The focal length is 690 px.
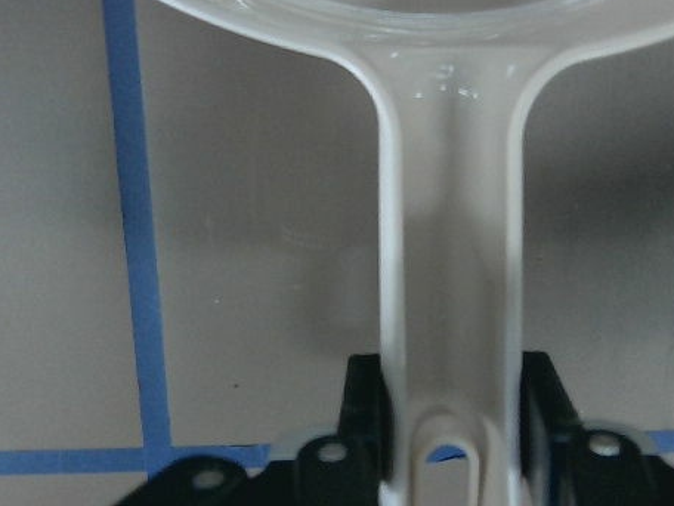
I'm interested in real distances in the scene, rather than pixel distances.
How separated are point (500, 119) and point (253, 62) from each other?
3.94 inches

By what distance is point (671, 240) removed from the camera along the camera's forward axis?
235mm

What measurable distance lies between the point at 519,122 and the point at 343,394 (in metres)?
0.070

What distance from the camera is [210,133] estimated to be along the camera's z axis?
0.229 metres

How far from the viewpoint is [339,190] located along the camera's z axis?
0.233m

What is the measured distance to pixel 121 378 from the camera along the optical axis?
253 mm

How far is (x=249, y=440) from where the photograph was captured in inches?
10.17

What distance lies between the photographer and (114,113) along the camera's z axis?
8.98 inches

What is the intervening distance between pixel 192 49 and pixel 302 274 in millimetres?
82

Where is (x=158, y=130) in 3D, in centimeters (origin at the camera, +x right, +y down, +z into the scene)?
(-5.8, -4.0, 22.9)

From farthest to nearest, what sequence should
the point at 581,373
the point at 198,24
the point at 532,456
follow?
the point at 581,373, the point at 198,24, the point at 532,456

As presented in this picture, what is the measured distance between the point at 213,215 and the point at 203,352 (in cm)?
5.0

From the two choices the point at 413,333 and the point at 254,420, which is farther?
the point at 254,420

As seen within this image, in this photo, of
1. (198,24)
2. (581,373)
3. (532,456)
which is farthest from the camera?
(581,373)

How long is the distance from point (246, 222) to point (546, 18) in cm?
11.6

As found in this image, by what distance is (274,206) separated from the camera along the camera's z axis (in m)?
0.235

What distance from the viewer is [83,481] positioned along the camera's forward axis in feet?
0.866

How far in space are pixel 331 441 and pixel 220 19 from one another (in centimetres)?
9.6

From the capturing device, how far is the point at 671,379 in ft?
0.818

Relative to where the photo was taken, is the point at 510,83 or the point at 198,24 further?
the point at 198,24

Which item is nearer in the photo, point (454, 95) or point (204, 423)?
point (454, 95)

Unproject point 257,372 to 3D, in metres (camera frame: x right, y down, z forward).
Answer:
(-0.028, 0.042, 0.251)

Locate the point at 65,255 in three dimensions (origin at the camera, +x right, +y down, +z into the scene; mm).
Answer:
(-90, 1, 241)
